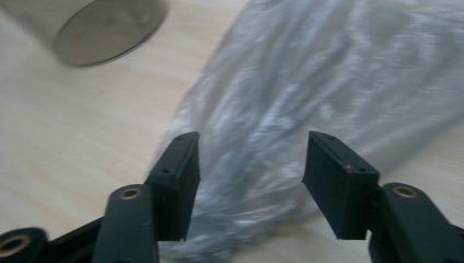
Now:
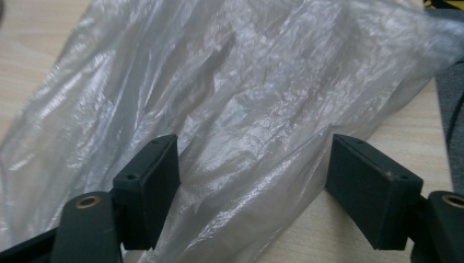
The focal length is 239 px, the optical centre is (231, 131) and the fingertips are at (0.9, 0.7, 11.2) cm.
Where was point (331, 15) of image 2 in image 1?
[434, 35]
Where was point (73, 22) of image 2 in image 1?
[227, 21]
